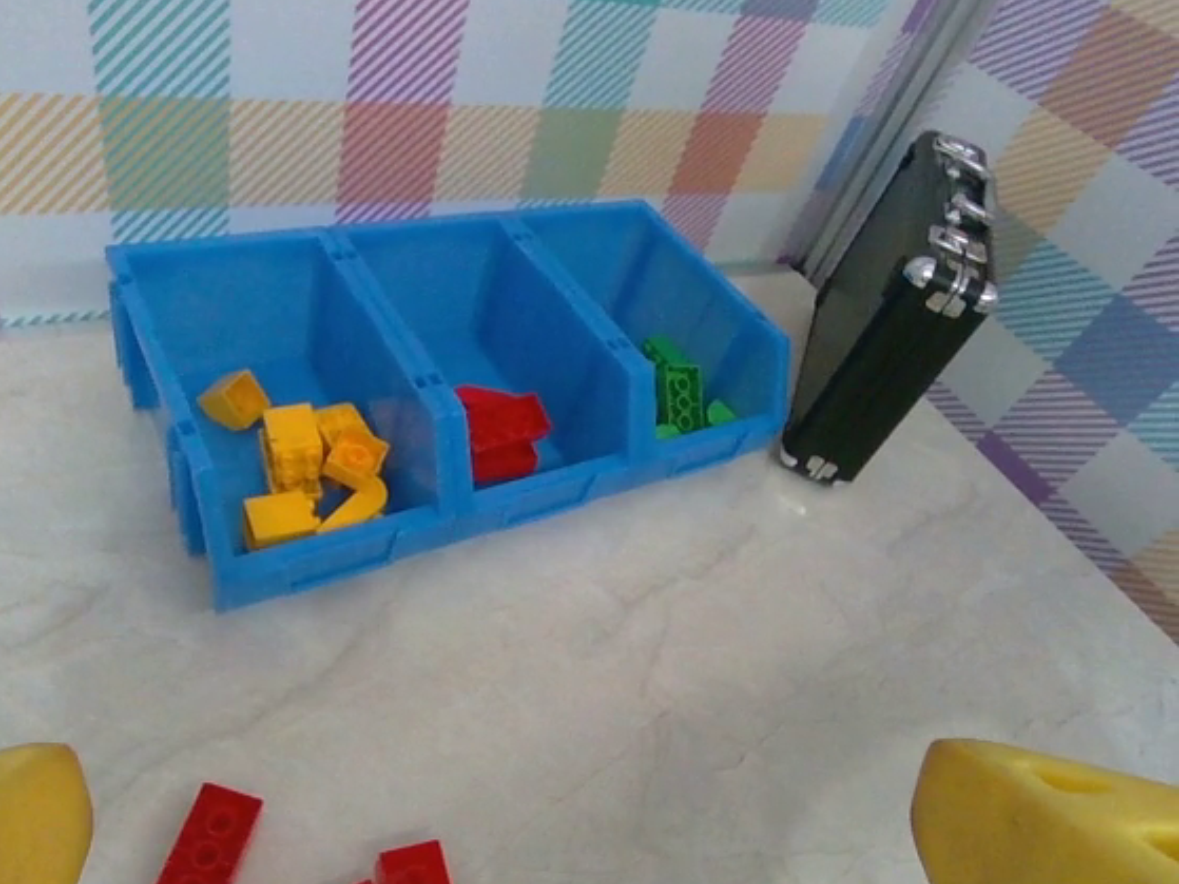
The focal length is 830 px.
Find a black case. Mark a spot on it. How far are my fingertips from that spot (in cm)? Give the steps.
Where the fingertips would meet: at (499, 788), depth ~ 9.3 cm
Black case: at (910, 292), depth ~ 57.2 cm
Forward = object depth - fingertip depth = 57.2 - 9.3 = 47.9 cm
Right of the fingertips ~ 29.0 cm
Down from the fingertips ~ -16.2 cm
Straight-line distance = sqrt(forward**2 + right**2 + down**2) = sqrt(47.9**2 + 29.0**2 + (-16.2)**2) = 58.3 cm
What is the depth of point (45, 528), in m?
0.51
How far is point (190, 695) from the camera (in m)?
0.46
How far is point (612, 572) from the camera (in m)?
0.59
